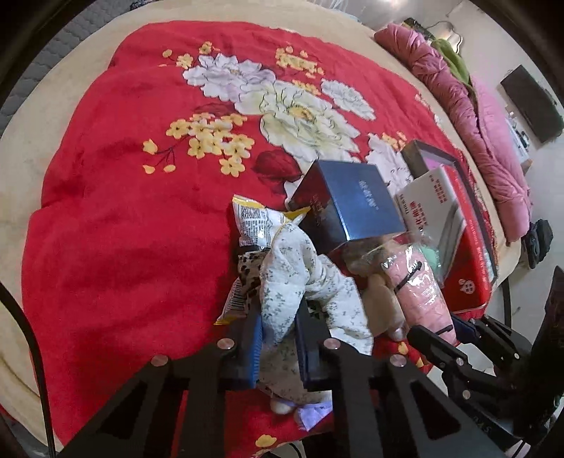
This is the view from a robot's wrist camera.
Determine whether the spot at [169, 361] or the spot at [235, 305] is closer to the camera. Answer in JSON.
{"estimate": "spot at [169, 361]"}

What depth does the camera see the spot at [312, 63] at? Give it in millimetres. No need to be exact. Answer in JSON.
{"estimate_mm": 311}

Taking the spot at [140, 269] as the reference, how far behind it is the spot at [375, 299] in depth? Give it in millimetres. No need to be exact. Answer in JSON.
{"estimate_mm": 36}

